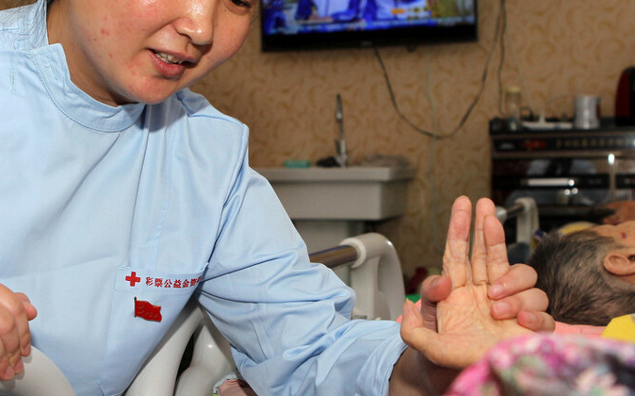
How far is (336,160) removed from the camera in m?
4.42

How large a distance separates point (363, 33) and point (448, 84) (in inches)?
20.9

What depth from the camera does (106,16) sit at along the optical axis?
1060mm

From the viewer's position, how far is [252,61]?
4.75m

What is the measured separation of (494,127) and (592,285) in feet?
7.46

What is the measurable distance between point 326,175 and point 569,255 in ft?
7.67

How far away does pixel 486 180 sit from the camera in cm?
454

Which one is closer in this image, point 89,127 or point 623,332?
point 89,127

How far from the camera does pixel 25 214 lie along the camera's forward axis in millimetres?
1057

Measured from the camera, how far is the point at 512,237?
3.82m

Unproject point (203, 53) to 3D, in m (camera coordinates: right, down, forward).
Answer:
(-0.15, -0.19, 1.11)

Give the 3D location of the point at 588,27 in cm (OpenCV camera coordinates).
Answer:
(136, -85, 432)

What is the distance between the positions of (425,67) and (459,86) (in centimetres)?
21

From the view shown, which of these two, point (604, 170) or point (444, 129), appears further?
point (444, 129)

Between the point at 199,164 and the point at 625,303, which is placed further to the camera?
the point at 625,303

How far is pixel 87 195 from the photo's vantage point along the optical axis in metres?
1.13

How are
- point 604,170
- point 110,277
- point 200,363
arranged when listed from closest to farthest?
1. point 110,277
2. point 200,363
3. point 604,170

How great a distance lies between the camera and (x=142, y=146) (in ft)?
3.98

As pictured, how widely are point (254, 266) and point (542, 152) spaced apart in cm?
293

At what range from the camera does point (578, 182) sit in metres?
3.89

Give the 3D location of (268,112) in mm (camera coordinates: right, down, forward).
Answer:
(-274, -479, 4780)

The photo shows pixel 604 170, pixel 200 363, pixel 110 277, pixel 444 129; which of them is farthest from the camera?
pixel 444 129

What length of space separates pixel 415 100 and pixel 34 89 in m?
3.61
